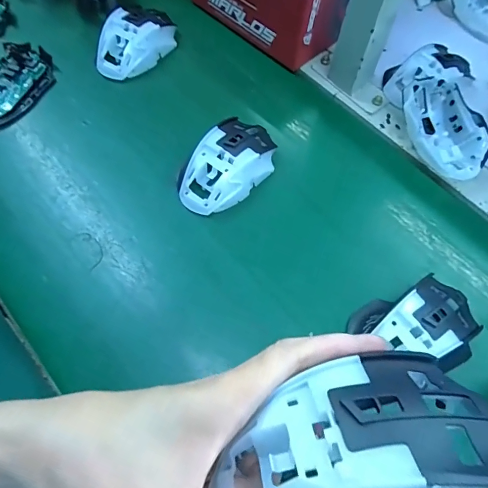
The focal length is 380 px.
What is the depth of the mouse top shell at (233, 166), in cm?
37.7
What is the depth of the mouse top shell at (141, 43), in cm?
44.7
